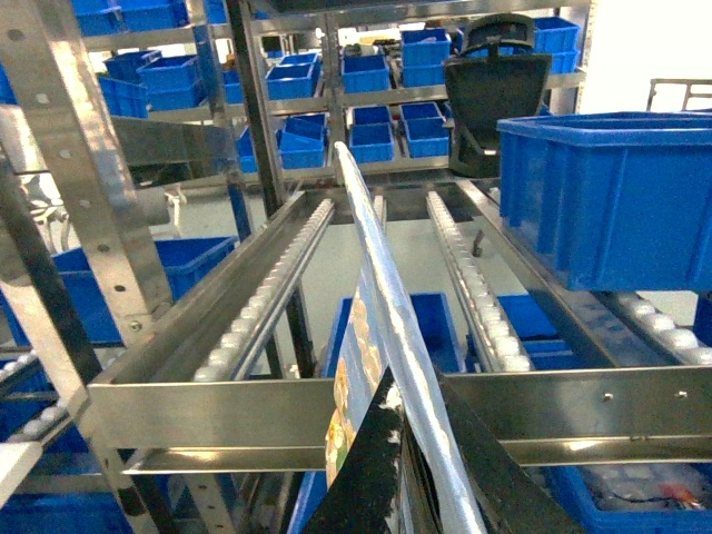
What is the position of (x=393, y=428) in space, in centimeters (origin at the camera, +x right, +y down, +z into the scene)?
(0.4, 2.5, 7.3)

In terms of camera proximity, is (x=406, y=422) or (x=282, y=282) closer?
(x=406, y=422)

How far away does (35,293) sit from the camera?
0.456 metres

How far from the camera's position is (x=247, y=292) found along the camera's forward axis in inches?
27.98

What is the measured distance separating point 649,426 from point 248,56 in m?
0.965

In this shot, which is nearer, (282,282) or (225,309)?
(225,309)

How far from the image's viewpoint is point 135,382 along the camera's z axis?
441mm

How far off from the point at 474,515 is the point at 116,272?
531 mm

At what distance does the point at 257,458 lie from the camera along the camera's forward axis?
0.411 m

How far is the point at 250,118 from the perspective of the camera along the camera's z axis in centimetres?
101.5

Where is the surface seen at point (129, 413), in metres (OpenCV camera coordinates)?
(-0.215, 0.123, 0.402)

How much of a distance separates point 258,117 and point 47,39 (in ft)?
2.036

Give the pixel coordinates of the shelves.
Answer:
(384, 97)

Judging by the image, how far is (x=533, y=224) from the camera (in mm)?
648

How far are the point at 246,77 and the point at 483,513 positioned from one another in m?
1.064

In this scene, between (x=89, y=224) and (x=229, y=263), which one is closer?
(x=89, y=224)

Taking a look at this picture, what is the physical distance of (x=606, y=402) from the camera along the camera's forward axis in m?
0.368

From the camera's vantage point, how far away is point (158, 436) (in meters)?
0.409
